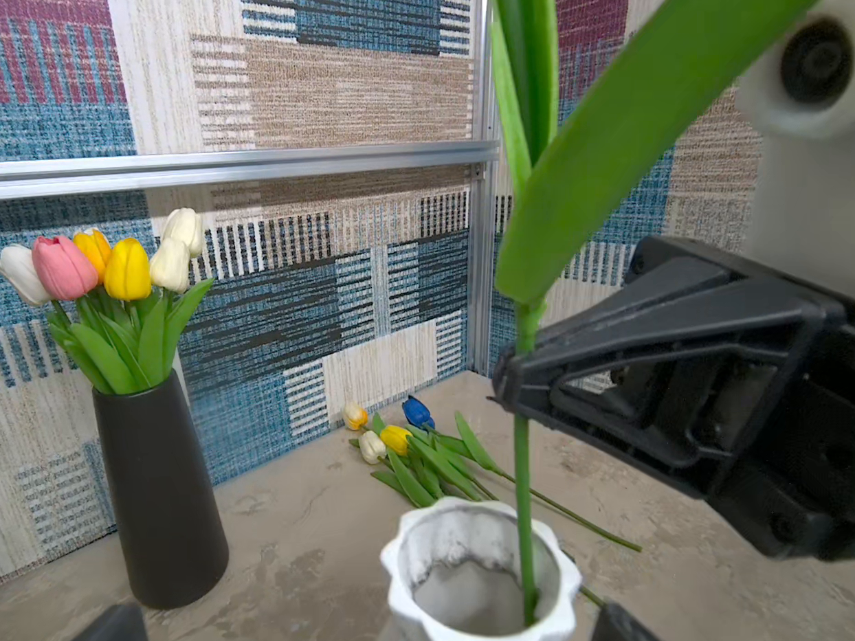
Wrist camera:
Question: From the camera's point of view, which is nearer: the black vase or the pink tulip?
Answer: The pink tulip

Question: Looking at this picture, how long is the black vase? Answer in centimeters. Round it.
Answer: 21 cm

